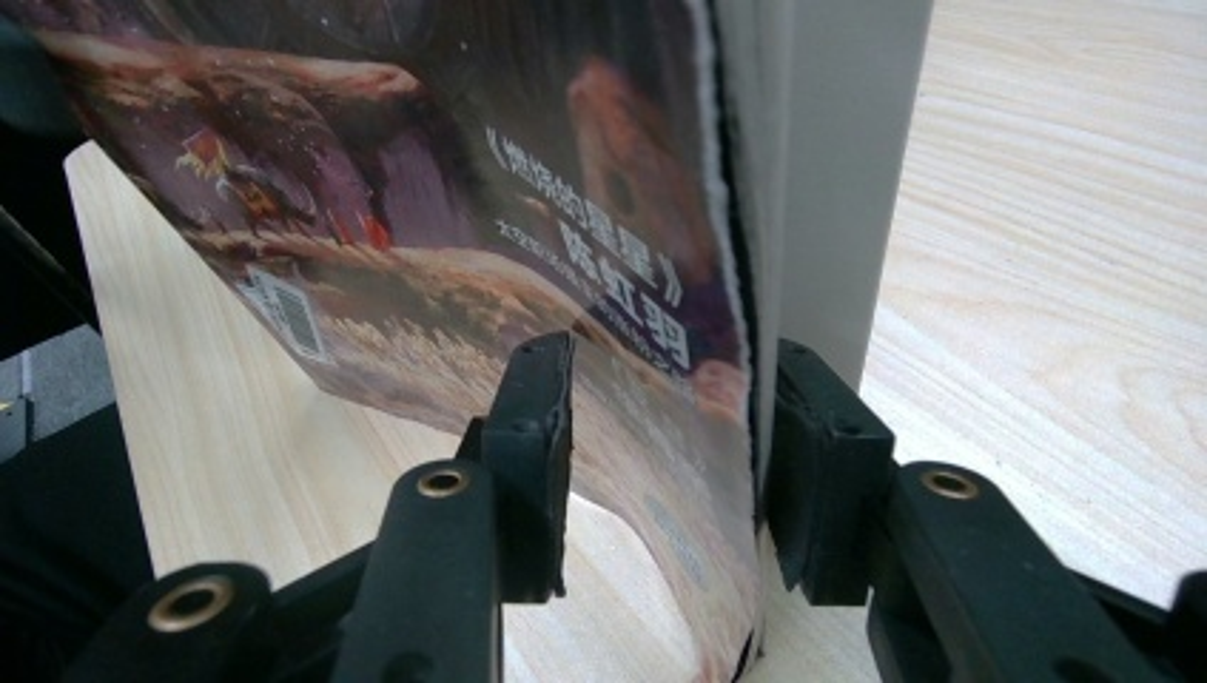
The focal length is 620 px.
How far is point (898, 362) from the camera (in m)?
0.20
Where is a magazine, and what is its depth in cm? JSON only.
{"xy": [428, 166], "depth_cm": 9.4}
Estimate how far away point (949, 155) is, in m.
0.26
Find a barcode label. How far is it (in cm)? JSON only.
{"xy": [277, 300], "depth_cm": 18.9}
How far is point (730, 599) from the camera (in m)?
0.12
